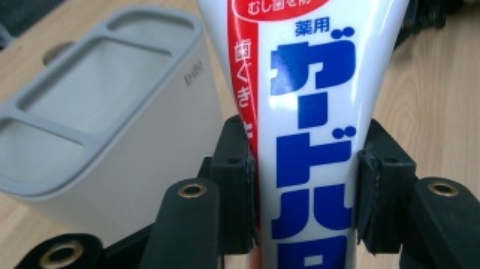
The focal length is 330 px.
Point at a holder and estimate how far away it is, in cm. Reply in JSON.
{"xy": [85, 114], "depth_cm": 21.8}
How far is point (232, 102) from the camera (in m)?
0.326
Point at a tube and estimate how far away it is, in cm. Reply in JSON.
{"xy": [310, 136], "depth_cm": 8.7}
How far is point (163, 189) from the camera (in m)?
0.222
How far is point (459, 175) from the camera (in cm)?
26.3
